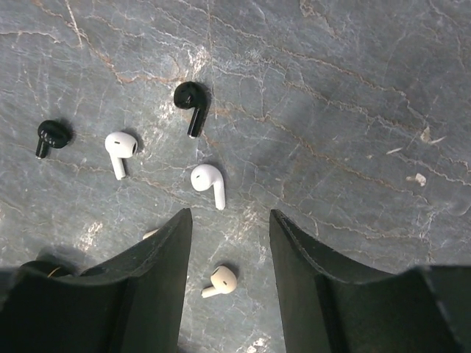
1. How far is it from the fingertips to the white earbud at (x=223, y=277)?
My estimate: 6.1 centimetres.
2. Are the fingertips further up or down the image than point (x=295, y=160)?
In the image, the fingertips appear further down.
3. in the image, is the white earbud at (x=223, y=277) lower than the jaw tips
Yes.
